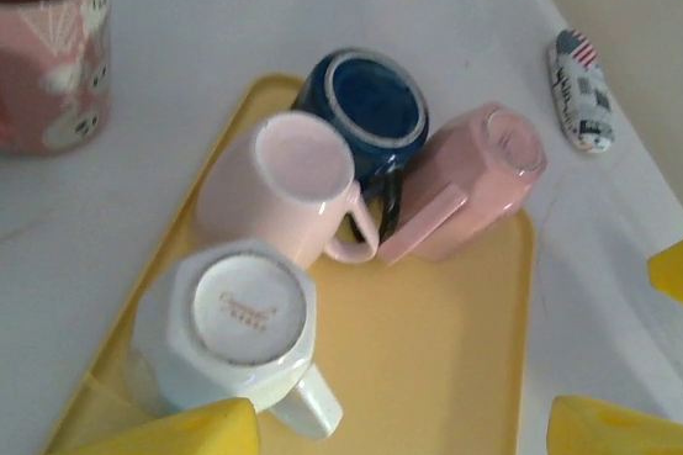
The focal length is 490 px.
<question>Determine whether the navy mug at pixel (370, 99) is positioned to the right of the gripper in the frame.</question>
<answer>nope</answer>
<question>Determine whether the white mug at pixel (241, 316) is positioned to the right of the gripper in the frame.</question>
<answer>nope</answer>
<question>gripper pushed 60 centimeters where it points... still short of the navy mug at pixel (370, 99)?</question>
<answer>nope</answer>
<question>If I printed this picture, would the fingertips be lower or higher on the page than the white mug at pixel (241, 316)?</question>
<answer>lower</answer>
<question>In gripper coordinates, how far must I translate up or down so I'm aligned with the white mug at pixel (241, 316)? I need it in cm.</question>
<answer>down 4</answer>
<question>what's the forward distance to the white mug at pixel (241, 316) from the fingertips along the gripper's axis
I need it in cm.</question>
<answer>9</answer>
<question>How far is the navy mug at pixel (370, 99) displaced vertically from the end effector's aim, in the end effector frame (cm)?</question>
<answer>up 2</answer>
